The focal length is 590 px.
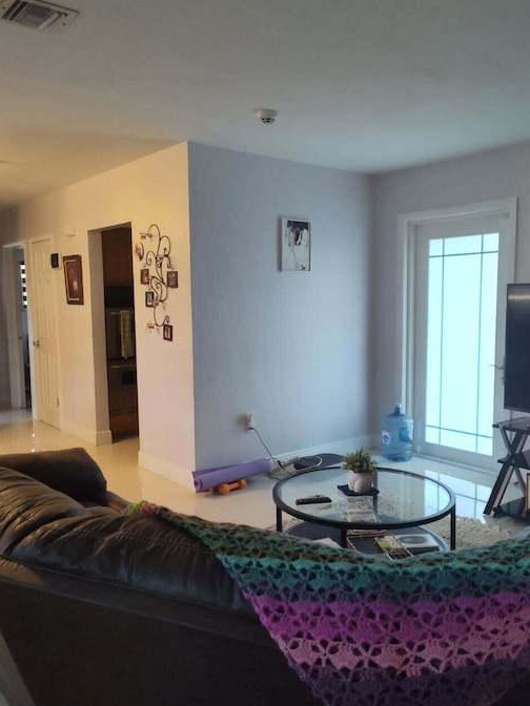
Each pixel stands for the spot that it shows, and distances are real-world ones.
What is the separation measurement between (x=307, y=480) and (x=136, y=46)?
7.12 feet

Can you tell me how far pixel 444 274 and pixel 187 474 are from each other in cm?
262

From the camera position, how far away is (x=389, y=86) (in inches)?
115

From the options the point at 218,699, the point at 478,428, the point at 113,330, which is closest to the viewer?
the point at 218,699

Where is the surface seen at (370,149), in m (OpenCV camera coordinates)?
(0.77, -1.47, 4.26)

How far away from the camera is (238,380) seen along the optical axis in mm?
4431

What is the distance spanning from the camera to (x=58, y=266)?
5.95 metres

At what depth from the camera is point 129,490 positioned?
4.25 m

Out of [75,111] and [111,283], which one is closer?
[75,111]

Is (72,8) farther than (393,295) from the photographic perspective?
No

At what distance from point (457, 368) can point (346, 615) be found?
13.2 ft

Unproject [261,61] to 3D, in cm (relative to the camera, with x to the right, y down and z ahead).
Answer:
(-2, -128, 261)

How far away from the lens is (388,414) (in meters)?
5.30

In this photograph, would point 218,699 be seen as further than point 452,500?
No

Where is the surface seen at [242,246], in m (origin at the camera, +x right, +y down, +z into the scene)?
(-0.17, -0.79, 4.39)

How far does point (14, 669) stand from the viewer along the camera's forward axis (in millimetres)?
1437

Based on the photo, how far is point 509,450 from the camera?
3602 millimetres

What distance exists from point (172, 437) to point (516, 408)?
7.96 ft

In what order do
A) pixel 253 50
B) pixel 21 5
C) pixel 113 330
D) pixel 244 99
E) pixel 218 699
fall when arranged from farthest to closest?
pixel 113 330 → pixel 244 99 → pixel 253 50 → pixel 21 5 → pixel 218 699

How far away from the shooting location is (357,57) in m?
2.56

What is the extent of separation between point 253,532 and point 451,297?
3975 mm

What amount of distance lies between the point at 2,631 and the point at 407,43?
249cm

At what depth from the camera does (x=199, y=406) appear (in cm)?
421
